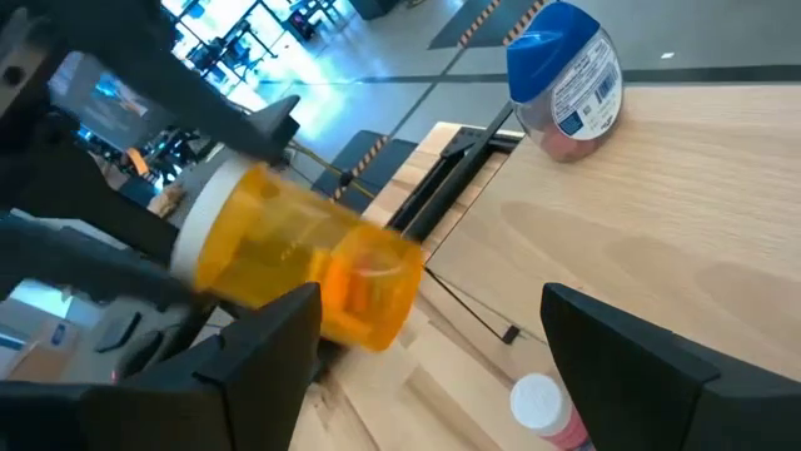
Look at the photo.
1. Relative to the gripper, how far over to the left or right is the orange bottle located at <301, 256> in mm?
left: 41 mm
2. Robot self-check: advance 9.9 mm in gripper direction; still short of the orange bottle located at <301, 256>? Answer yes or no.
yes
